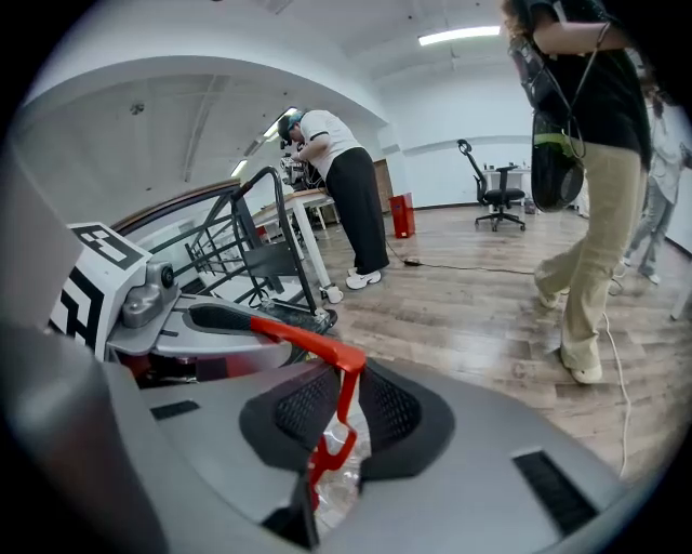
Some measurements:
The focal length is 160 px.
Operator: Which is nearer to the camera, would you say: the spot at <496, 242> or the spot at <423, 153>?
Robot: spot at <496, 242>
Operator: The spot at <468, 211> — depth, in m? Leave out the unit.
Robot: 2.60
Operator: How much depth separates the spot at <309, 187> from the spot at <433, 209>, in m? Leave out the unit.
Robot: 2.38
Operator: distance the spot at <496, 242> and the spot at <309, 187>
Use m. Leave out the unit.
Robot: 1.76
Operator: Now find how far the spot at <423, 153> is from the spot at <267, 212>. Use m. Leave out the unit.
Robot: 3.74
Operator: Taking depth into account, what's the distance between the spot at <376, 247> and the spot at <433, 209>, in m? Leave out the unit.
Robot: 3.33
